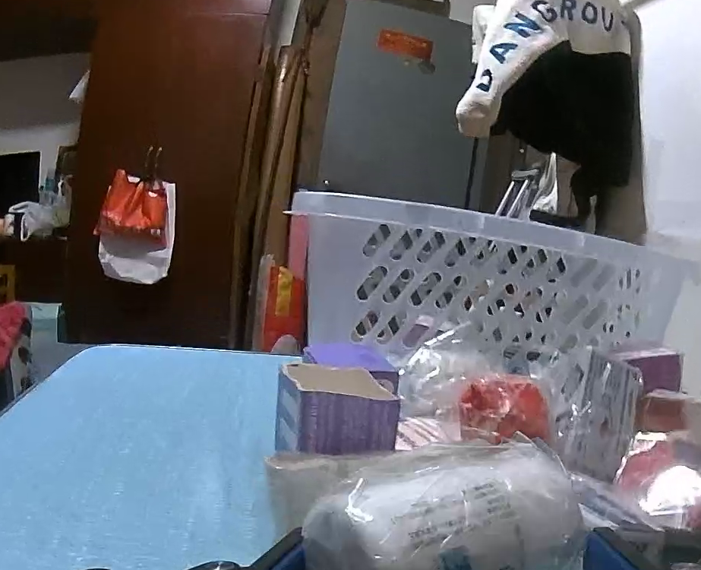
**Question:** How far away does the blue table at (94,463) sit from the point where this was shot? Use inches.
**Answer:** Roughly 9.4 inches.

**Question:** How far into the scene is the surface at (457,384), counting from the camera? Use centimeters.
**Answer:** 27.4 centimeters or so.

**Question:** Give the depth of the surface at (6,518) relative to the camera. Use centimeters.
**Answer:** It's 18.4 centimeters away.

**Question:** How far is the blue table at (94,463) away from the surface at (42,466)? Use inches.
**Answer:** 1.1 inches

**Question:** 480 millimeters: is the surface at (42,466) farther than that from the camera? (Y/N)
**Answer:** N

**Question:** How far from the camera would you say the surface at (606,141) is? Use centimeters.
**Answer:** Roughly 133.6 centimeters.

